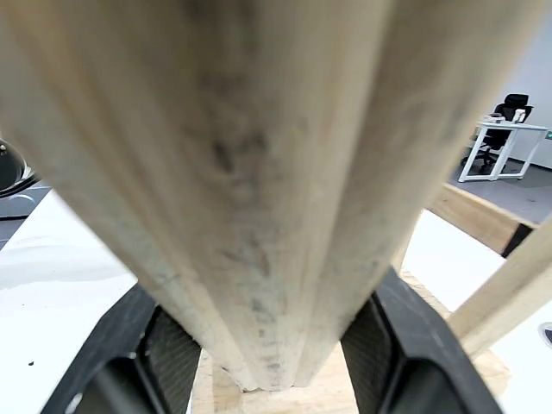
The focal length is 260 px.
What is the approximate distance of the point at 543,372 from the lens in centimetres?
22.7

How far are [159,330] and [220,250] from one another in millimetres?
30

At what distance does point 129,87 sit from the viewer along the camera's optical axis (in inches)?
1.12

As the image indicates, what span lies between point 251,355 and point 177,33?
0.077m

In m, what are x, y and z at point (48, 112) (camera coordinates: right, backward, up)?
(-0.025, -0.030, 0.013)

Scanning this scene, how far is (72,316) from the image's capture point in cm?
25.2

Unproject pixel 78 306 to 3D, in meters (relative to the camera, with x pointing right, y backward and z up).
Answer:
(-0.195, -0.263, -0.084)

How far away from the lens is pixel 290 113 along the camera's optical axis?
0.030m

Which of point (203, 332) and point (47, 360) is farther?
point (47, 360)

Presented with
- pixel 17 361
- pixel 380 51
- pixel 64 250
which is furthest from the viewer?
pixel 64 250

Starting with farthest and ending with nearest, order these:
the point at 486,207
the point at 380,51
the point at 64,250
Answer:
the point at 64,250 → the point at 486,207 → the point at 380,51

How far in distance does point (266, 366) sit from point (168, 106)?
8.2 cm

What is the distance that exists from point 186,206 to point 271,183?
0.52 inches

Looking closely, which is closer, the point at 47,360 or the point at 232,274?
the point at 232,274

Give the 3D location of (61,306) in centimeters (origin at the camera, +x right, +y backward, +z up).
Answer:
(-21.1, -26.1, -8.3)

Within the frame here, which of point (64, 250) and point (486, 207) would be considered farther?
point (64, 250)

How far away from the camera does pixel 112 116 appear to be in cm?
3.0

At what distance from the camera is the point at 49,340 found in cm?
22.8

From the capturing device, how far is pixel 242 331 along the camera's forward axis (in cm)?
6.6

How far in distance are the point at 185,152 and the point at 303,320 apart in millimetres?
48

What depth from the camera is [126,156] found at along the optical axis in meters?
0.033

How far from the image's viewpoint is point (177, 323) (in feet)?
0.218
